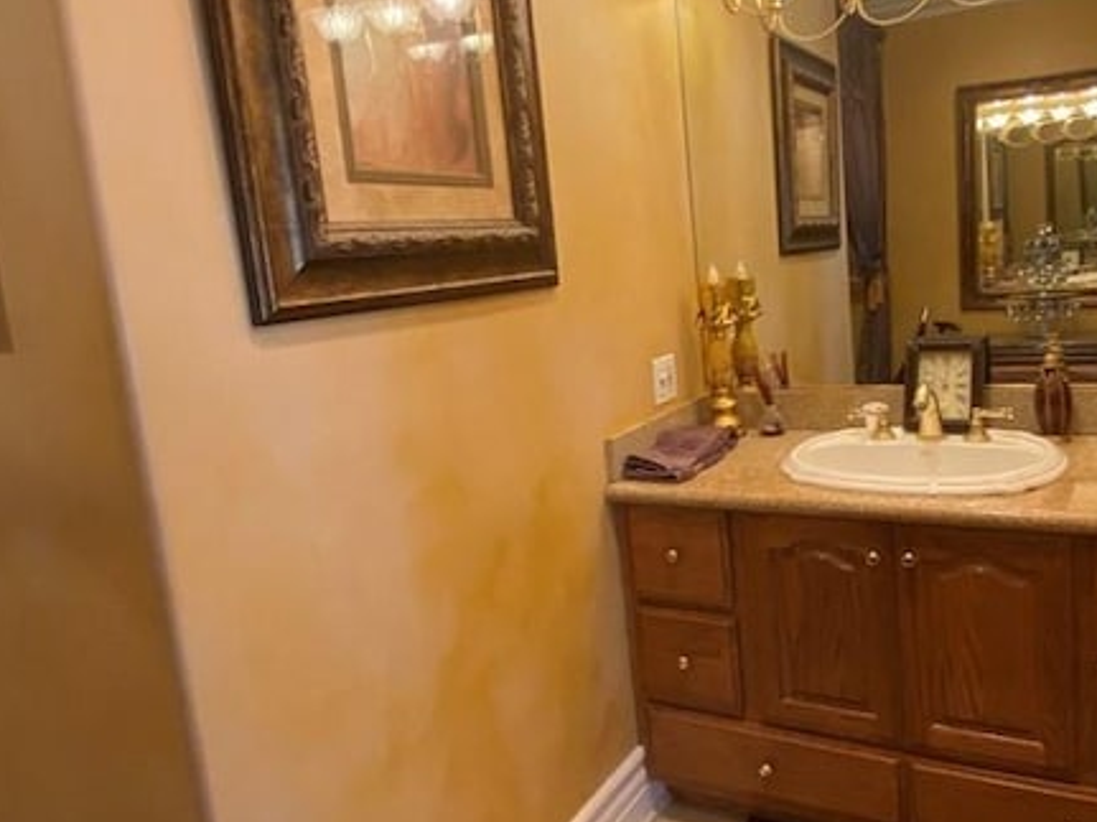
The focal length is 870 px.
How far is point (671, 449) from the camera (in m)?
2.037
